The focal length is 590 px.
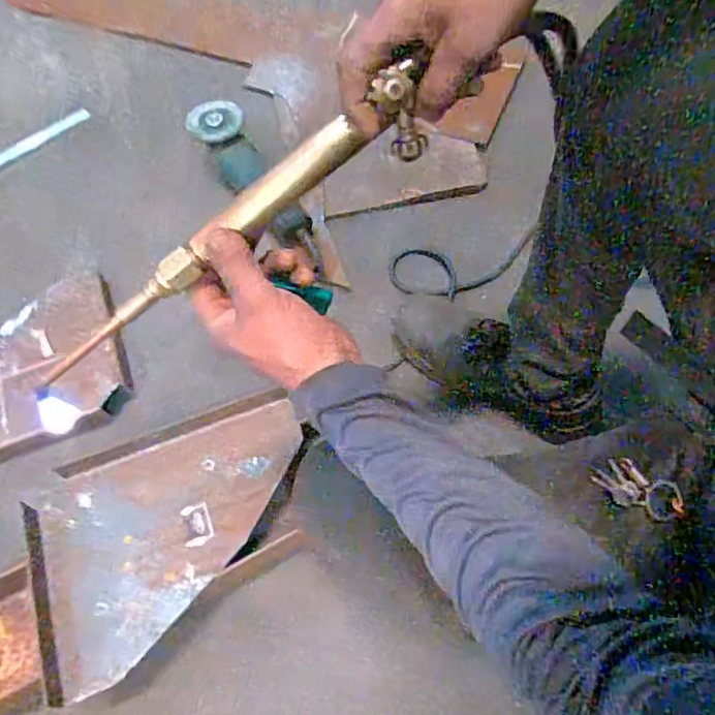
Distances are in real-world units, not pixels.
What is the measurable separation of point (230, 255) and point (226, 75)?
0.890 metres

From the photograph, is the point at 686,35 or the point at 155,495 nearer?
the point at 686,35

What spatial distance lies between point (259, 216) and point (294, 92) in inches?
32.03

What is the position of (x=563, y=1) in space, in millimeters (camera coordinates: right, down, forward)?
(134, -232, 384)

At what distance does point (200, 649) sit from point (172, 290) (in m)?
0.495

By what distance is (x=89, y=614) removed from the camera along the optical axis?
0.631 metres

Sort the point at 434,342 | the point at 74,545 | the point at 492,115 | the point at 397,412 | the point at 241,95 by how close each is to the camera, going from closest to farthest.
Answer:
the point at 397,412 < the point at 492,115 < the point at 74,545 < the point at 434,342 < the point at 241,95

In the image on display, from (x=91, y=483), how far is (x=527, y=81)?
627 millimetres

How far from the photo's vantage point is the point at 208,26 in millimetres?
1083

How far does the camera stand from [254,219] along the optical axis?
405 mm

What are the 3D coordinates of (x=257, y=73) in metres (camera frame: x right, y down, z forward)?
(-0.189, -0.537, 1.117)

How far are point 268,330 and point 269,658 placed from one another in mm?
509

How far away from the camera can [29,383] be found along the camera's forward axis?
821 millimetres

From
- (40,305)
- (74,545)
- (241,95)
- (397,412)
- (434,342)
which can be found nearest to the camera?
(397,412)

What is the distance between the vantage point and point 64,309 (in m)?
0.938

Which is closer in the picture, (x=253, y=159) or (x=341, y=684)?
(x=341, y=684)

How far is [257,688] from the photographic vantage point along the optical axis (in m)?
0.698

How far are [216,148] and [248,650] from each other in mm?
778

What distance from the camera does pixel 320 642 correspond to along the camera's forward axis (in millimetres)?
728

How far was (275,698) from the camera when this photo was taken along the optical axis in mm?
695

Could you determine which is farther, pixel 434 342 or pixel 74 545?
pixel 434 342

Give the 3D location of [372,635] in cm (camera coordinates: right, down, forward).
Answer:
(1.9, 34.6, 73.4)

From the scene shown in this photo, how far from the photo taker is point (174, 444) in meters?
0.728
